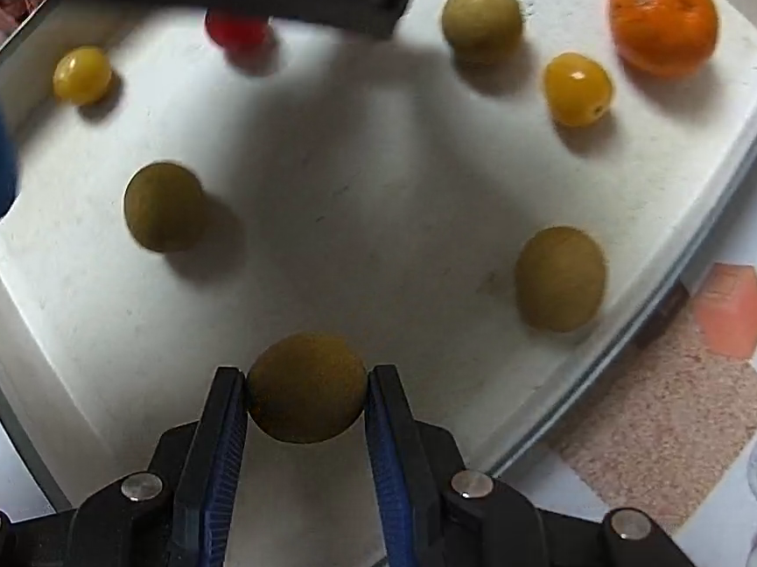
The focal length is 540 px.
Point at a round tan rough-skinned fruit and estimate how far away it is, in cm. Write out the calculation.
Pixel: (308, 380)
Edge pixels: (249, 388), (365, 388)
Size in the image = 365 - 249 = 116 px
Physical size ≈ 2.5 cm
Distance = focal length × physical size / size in the image = 540 × 2.5 / 116 = 11.6 cm
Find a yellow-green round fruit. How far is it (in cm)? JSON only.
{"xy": [483, 24], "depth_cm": 13.8}
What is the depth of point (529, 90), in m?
0.154
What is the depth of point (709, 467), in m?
0.120
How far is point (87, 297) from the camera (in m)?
0.175
